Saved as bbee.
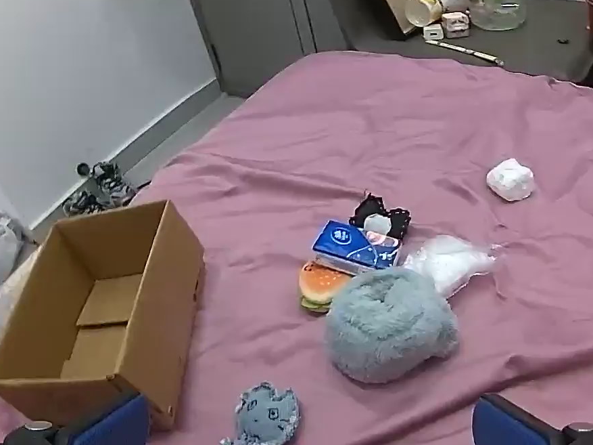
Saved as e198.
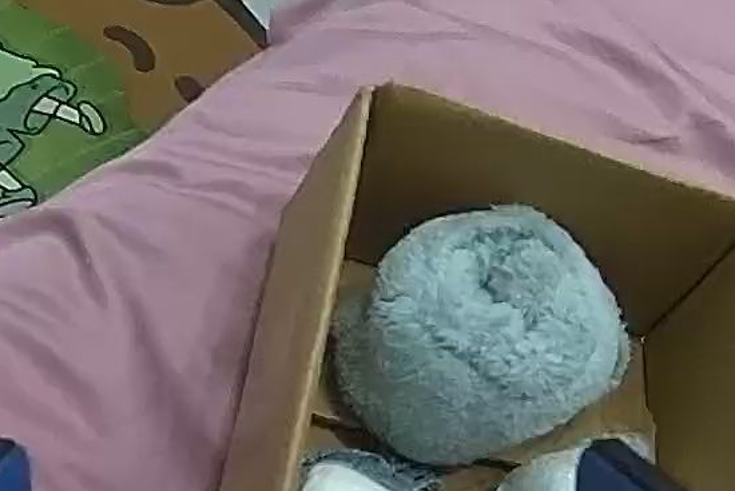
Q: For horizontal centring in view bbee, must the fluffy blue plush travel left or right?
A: Left.
